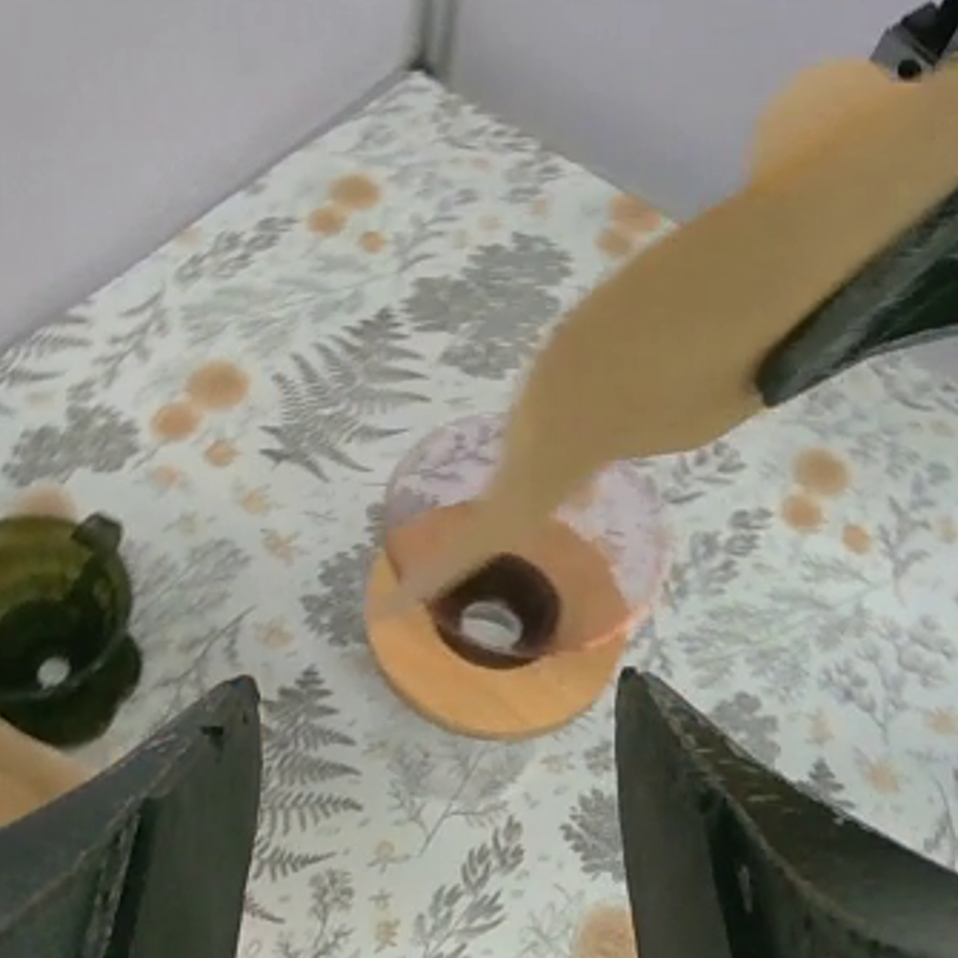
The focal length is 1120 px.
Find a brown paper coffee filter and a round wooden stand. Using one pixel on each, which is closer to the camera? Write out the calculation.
Brown paper coffee filter: pixel (644, 373), depth ≈ 19.9 cm
Round wooden stand: pixel (536, 696), depth ≈ 49.4 cm
Comparison: 19.9 < 49.4
Closer to the camera: brown paper coffee filter
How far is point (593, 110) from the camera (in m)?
0.928
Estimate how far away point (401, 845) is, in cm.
59.9
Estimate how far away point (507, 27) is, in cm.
92.4
